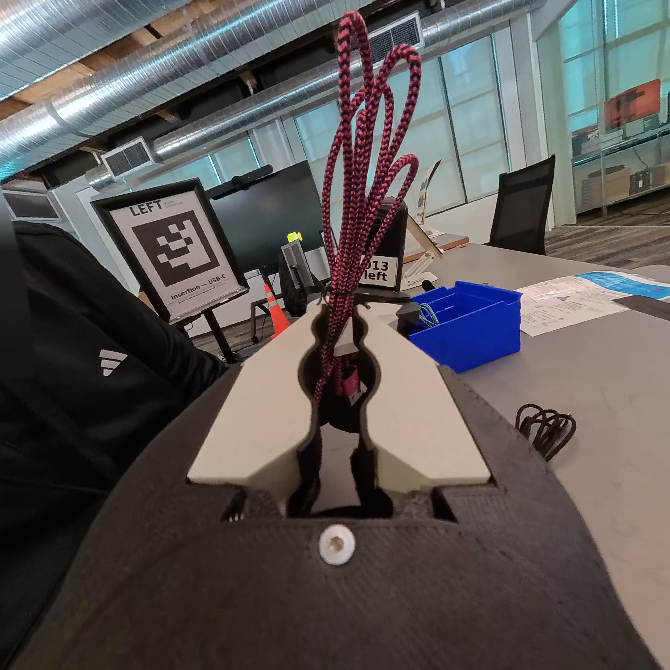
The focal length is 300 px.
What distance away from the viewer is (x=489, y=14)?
3.49m

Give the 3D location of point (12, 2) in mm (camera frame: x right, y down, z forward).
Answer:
(-2123, -2193, 2037)

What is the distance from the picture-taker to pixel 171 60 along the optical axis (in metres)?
2.70

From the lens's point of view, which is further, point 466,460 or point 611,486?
point 611,486

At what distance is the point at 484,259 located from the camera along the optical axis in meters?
1.28

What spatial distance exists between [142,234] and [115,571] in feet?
2.80

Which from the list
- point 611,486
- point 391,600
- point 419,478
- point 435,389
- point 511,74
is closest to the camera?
point 391,600

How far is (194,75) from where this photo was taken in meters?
2.87

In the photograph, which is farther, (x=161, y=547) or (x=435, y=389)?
(x=435, y=389)

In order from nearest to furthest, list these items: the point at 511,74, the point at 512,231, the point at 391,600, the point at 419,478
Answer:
the point at 391,600
the point at 419,478
the point at 512,231
the point at 511,74

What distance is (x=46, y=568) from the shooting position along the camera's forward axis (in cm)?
22.6

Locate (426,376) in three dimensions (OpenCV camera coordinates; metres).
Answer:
(0.028, 0.012, 0.090)

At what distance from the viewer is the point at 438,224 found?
16.110 feet

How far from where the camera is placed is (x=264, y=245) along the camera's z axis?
387.2cm

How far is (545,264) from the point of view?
3.070ft

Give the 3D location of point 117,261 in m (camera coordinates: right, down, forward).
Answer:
(-3.393, -1.166, 4.790)

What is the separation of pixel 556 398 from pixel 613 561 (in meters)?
0.20

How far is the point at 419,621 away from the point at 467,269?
1340mm

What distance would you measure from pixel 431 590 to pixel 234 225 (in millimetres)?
4249

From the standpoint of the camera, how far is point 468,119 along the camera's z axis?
4.45 metres

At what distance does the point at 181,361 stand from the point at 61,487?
0.18 m

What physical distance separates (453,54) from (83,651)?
6.00m

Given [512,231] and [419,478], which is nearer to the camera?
[419,478]
